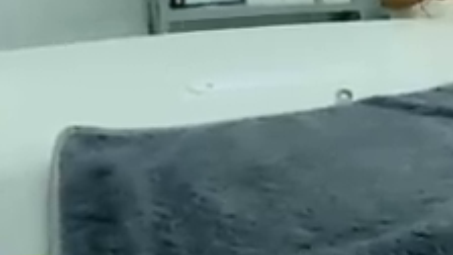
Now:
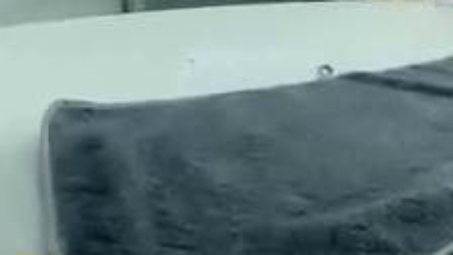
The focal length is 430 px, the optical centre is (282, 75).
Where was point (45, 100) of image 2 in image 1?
[58, 125]
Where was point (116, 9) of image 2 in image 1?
[141, 29]
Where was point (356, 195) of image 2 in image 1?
[366, 227]
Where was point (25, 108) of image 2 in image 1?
[39, 132]
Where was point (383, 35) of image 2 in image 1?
[405, 56]
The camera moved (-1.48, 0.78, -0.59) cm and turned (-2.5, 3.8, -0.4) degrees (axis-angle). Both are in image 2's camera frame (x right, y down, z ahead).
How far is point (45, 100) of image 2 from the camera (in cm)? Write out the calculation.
Same point in image 1: (58, 125)
Lens distortion: too large to triangulate
Estimated depth ~ 47.1 cm
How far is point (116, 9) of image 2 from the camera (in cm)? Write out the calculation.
Same point in image 1: (141, 29)
Lens distortion: too large to triangulate
Estimated depth ~ 271.8 cm
